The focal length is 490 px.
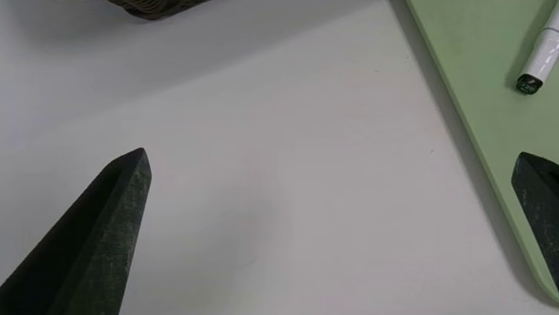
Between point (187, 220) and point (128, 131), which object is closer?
point (187, 220)

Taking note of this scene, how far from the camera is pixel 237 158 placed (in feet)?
0.998

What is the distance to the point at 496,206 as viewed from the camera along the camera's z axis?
0.914ft

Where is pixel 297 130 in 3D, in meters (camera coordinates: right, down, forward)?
(0.012, -0.016, 0.305)

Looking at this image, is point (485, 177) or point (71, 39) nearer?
point (485, 177)

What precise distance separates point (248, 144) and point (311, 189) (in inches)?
1.91

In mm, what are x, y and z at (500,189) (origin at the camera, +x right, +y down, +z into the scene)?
(126, 18, 273)

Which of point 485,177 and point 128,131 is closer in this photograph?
point 485,177

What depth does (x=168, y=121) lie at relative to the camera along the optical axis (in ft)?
1.038

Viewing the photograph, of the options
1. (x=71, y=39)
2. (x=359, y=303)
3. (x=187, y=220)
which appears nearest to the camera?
(x=359, y=303)

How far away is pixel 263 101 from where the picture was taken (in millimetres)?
313

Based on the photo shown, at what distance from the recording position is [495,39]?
30.4 centimetres

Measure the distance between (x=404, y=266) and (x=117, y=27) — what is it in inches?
9.60

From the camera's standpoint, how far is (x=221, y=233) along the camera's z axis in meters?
0.293

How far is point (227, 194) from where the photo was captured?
0.299 metres

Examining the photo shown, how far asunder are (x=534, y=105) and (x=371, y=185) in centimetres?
10.9

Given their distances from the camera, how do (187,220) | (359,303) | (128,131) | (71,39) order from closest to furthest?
(359,303)
(187,220)
(128,131)
(71,39)

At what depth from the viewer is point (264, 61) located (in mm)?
320

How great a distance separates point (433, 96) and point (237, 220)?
0.465 feet

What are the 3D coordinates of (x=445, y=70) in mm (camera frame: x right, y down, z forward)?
(100, -52, 294)

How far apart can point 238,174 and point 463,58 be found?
15.7cm

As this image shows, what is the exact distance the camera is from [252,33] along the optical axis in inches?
12.84

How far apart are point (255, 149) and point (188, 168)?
1.71 inches
